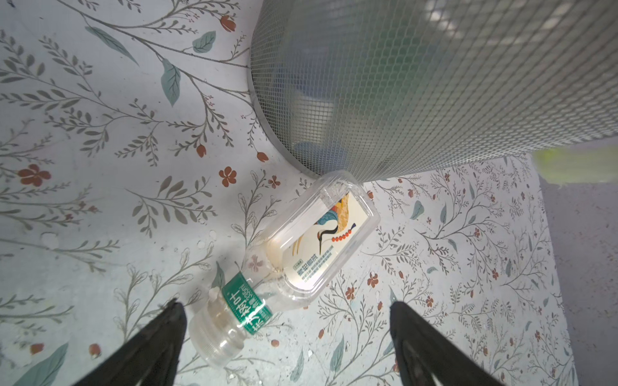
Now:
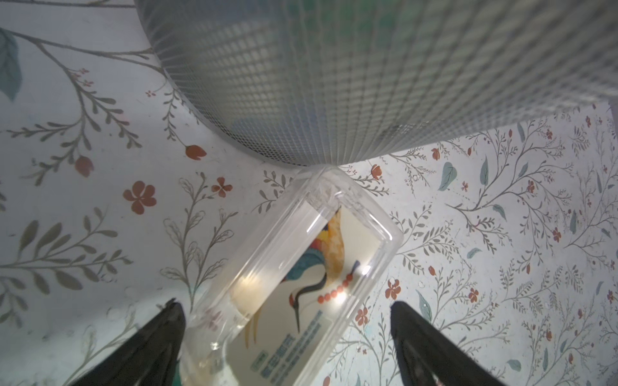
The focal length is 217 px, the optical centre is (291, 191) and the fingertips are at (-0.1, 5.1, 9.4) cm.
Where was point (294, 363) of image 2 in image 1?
[315, 271]
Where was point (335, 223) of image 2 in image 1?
[345, 200]
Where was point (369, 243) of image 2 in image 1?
[362, 215]
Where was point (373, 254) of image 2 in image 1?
[363, 222]
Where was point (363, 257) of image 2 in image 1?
[358, 222]
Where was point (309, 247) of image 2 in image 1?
[330, 209]
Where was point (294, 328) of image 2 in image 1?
[318, 251]
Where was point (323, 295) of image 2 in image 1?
[334, 237]
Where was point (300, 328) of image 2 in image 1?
[321, 252]
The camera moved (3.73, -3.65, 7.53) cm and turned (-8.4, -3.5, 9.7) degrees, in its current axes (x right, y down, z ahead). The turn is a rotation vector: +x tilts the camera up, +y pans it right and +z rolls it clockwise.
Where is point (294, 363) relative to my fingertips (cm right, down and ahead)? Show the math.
Same point in image 1: (315, 271)
Lens distortion: small
With the camera's turn undone = (315, 271) rotated by (8.4, 3.5, -9.7) degrees = (337, 231)
Parallax in y = 231 - 363 = -132 px
Pixels from centre = 231 - 191 = 40 px
Depth = (focal length * move down - pixels from centre * move ahead) / parallax = (217 * (-3.65) - 40 * 7.53) / (-132) = (-792.05 - 301.2) / (-132) = -1093.25 / (-132) = 8.3 cm
Right of the camera: about 0.2 cm
Down from the camera: about 6.2 cm
Offset = (right, down, depth) - fingertips = (0.2, 6.2, 8.3) - (-0.1, 5.1, 9.4) = (0.3, 1.1, -1.1) cm
Would closing now pinch that exact spot? yes
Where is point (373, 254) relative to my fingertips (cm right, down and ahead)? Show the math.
Same point in image 1: (363, 222)
Lens distortion: small
With the camera's turn undone = (363, 222) rotated by (8.4, 3.5, -9.7) degrees = (379, 177)
Parallax in y = 177 - 254 = -77 px
Pixels from centre = 177 - 191 = -14 px
Depth = (focal length * move down - pixels from centre * move ahead) / parallax = (217 * (-3.65) - (-14) * 7.53) / (-77) = (-792.05 - (-105.42)) / (-77) = -686.63 / (-77) = 8.9 cm
Right of the camera: about 3.4 cm
Down from the camera: about 2.4 cm
Offset = (right, down, depth) - fingertips = (3.4, 2.4, 8.9) - (-0.1, 5.1, 9.4) = (3.5, -2.7, -0.5) cm
Would closing now pinch that exact spot? no
